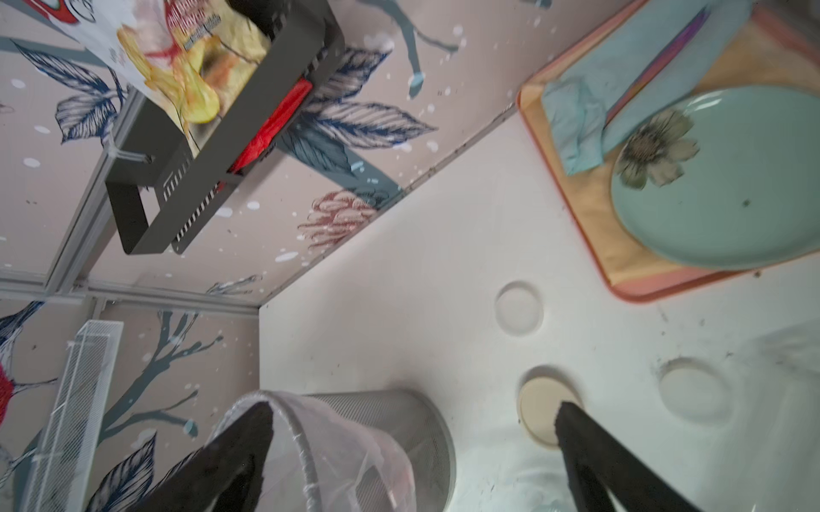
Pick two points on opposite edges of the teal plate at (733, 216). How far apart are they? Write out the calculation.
Real span ≈ 19.6 cm
Edge pixels: (715, 91), (715, 269)
Span in pixels = 269 − 91 = 178 px
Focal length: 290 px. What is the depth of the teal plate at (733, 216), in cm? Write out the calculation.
Depth = focal length × real span ÷ span in pixels = 290 × 19.6 ÷ 178 = 31.9 cm
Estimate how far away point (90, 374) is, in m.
0.568
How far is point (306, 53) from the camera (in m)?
0.249
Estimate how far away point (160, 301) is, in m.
0.743
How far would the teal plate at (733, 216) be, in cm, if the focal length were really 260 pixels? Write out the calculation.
Depth = focal length × real span ÷ span in pixels = 260 × 19.6 ÷ 178 = 28.6 cm
